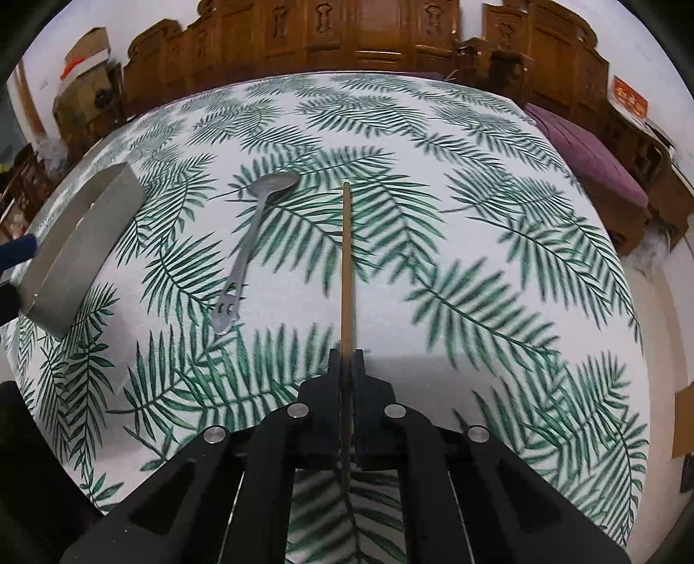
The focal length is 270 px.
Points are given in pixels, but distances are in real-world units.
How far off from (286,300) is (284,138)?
22.8 centimetres

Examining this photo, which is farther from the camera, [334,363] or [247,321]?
[247,321]

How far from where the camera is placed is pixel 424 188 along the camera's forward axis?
0.212 m

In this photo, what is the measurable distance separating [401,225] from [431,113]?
258mm

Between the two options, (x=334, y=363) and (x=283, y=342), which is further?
(x=283, y=342)

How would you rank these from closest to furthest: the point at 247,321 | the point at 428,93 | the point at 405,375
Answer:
the point at 405,375, the point at 247,321, the point at 428,93

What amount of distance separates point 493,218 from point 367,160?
131 millimetres

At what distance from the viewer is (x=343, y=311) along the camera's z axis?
0.485ft

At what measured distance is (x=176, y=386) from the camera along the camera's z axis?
0.437ft

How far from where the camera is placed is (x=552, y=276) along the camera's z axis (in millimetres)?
161

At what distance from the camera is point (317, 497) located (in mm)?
102

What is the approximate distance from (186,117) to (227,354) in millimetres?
570

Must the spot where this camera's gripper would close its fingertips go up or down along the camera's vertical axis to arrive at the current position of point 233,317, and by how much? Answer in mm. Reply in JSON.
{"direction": "up", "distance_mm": 21}

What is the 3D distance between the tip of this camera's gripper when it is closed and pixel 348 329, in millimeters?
21

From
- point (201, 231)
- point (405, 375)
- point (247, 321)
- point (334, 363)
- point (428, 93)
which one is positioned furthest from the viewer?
point (428, 93)

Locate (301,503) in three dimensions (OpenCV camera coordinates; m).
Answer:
(-0.022, 0.104, 0.101)

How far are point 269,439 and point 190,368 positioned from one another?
105 millimetres

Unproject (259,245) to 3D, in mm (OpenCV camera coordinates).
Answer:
(-63, -34, 187)

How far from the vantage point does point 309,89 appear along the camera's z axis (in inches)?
15.64

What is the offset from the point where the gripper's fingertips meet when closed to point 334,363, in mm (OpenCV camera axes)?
(-6, -6, -17)

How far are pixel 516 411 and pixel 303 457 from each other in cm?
12.1

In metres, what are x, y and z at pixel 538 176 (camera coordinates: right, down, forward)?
(0.227, -0.136, 0.231)

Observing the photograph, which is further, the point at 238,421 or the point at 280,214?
the point at 280,214

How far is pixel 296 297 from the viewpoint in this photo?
162 mm

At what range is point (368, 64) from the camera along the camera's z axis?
84.9 centimetres

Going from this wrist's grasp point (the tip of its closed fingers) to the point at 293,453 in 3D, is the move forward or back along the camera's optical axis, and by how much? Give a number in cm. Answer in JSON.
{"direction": "back", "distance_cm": 6.4}

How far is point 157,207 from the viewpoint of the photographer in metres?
0.228
